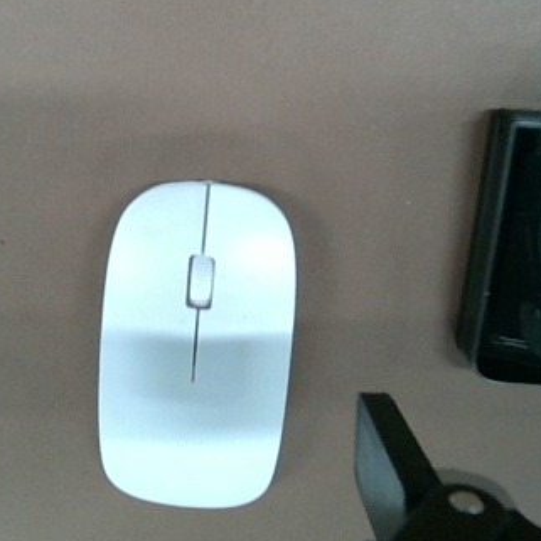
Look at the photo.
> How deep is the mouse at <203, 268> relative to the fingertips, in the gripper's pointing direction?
About 0.027 m, forward only.
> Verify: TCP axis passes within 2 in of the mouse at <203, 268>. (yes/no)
Yes
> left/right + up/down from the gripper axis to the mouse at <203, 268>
It's 0.009 m to the right and 0.036 m up.
